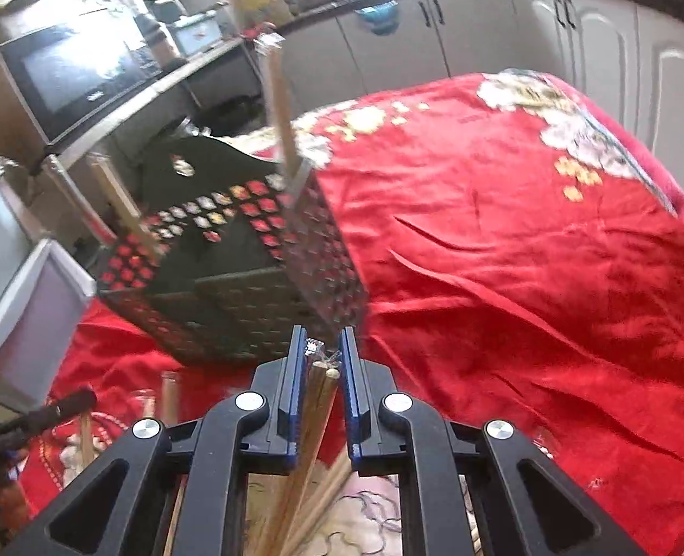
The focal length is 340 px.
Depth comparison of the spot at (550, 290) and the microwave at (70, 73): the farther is the microwave at (70, 73).
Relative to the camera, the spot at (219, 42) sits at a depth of 108.3 centimeters.
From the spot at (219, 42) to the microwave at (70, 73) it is 88.9 centimeters.
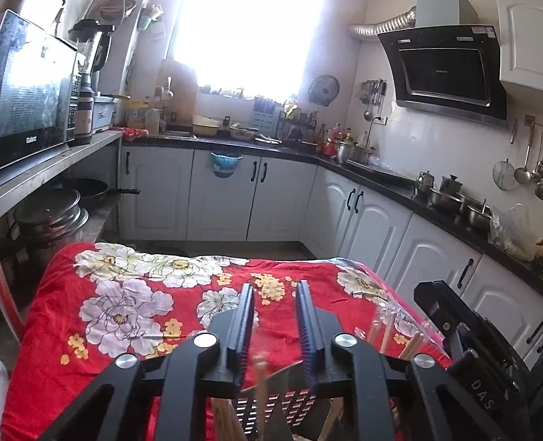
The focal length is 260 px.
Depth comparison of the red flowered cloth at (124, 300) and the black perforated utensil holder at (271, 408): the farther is the red flowered cloth.
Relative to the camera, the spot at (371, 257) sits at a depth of 125.1 centimeters.
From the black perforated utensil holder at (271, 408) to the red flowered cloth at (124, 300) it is 30.8 centimeters.
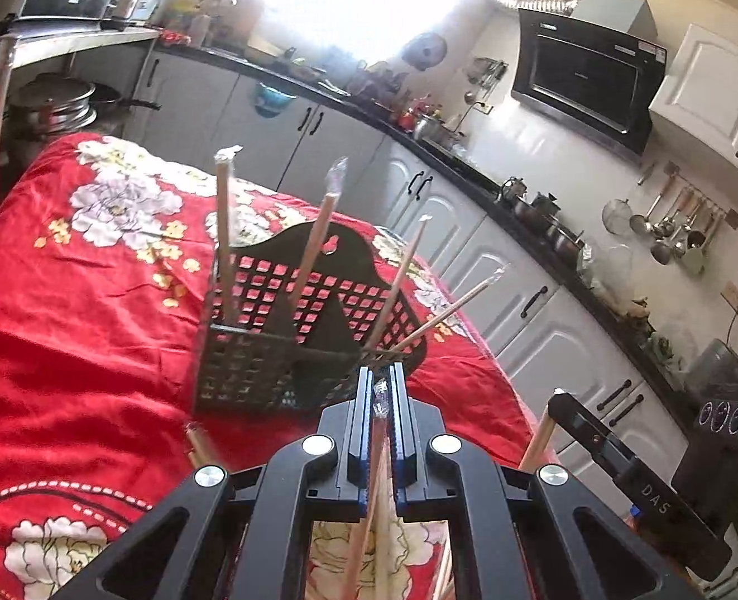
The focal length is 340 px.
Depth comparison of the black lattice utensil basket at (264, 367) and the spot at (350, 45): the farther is the spot at (350, 45).
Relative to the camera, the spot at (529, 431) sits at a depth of 45.9 centimeters.
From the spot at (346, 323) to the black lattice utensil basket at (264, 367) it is 7.4 centimeters.
